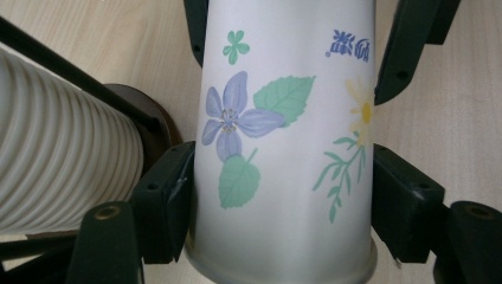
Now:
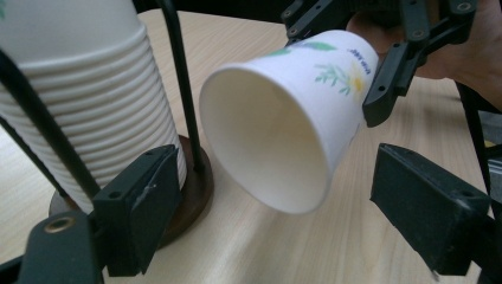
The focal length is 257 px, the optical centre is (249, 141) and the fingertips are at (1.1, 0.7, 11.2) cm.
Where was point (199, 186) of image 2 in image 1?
[161, 146]
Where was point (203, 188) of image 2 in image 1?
[165, 146]
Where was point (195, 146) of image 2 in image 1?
[130, 109]
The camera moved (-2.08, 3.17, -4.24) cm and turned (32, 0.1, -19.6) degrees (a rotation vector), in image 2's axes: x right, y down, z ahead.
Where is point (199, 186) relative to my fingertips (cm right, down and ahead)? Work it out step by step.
In image 1: (161, 146)
Lens distortion: small
Without the rotation = (161, 146) rotated by (-32, -0.1, 19.6) degrees = (124, 267)
Disparity in y = 267 - 186 = 81 px
Pixels from centre = 267 - 141 = 126 px
Depth = (focal length * move down - pixels from centre * move ahead) / disparity = (257 * 3.17 - 126 * (-4.24)) / 81 = (814.69 - (-534.24)) / 81 = 1348.93 / 81 = 16.7 cm
Right of the camera = (x - centre x) * depth / focal length = (199 - 249) * 16.7 / 257 = -3.2 cm
Down from the camera = (y - centre y) * depth / focal length = (186 - 141) * 16.7 / 257 = 2.9 cm
Offset = (right, down, depth) - fingertips = (-3.2, 2.9, 16.7) - (1.1, 0.7, 11.2) = (-4.3, 2.2, 5.5) cm
Would closing now pinch that exact spot? no
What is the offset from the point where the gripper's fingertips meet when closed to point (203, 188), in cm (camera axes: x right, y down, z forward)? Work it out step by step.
In image 1: (165, 146)
Lens distortion: small
Without the rotation = (165, 146) rotated by (-32, -0.1, 19.6) degrees = (128, 268)
Disparity in y = 268 - 188 = 80 px
Pixels from centre = 268 - 141 = 127 px
Depth = (focal length * move down - pixels from centre * move ahead) / disparity = (257 * 3.17 - 127 * (-4.24)) / 80 = (814.69 - (-538.48)) / 80 = 1353.17 / 80 = 16.9 cm
Right of the camera = (x - centre x) * depth / focal length = (203 - 249) * 16.9 / 257 = -3.0 cm
Down from the camera = (y - centre y) * depth / focal length = (188 - 141) * 16.9 / 257 = 3.1 cm
Offset = (right, down, depth) - fingertips = (-3.0, 3.1, 16.9) - (1.1, 0.7, 11.2) = (-4.1, 2.4, 5.7) cm
Would closing now pinch that exact spot? no
